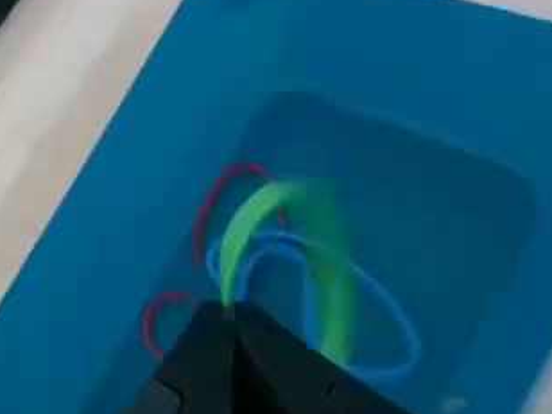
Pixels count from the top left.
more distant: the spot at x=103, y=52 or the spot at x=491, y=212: the spot at x=103, y=52
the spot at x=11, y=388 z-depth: 174 millimeters
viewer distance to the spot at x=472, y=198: 207 millimeters
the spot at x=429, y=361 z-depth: 194 millimeters
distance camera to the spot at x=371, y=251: 207 millimeters
